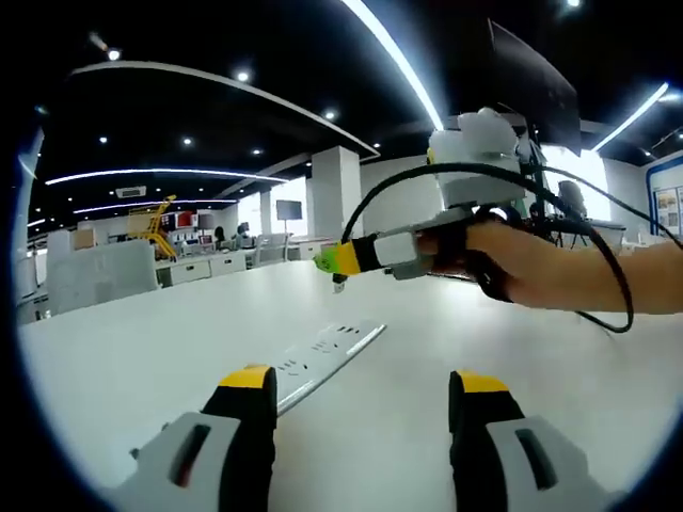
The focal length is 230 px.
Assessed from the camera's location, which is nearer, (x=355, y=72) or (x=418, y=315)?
(x=418, y=315)

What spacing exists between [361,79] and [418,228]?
2935 millimetres

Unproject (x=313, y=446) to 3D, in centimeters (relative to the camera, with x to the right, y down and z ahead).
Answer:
(-2.5, 10.4, 9.4)

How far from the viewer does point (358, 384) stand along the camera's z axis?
15.5cm

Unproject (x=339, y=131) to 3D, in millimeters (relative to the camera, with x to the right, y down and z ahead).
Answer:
(-293, -2119, 3243)

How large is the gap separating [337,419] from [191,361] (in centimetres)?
16.0

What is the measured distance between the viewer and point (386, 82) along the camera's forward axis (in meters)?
2.163

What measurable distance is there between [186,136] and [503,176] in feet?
13.602

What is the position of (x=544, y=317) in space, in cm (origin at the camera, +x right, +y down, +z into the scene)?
(24.8, 7.4, 21.6)

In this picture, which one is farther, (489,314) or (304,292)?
(304,292)

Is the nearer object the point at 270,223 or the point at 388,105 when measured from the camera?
the point at 388,105

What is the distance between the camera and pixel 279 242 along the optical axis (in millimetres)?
2411

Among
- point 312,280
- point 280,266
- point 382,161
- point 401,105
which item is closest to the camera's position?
point 312,280

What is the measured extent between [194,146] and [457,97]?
4.294 meters

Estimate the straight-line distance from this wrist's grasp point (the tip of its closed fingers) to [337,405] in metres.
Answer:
0.050

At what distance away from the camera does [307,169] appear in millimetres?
5230

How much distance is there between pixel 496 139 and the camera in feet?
0.409

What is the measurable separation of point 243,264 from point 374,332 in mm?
2145

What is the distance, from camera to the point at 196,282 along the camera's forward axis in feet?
1.742

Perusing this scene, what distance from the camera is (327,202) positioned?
159.54 inches

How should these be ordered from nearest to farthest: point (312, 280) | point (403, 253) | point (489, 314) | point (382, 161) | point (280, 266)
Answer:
point (403, 253)
point (489, 314)
point (312, 280)
point (280, 266)
point (382, 161)

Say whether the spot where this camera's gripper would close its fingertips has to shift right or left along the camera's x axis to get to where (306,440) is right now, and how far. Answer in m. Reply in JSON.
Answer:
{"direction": "left", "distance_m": 0.027}

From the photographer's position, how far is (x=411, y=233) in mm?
152

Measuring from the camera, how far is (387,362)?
185 mm

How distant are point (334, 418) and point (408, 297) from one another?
0.913 ft

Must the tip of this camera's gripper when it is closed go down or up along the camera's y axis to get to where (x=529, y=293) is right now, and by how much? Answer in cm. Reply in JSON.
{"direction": "up", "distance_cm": 2.7}

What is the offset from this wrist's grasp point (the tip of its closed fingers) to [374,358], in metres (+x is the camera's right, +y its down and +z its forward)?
(0.017, 0.038, 0.067)
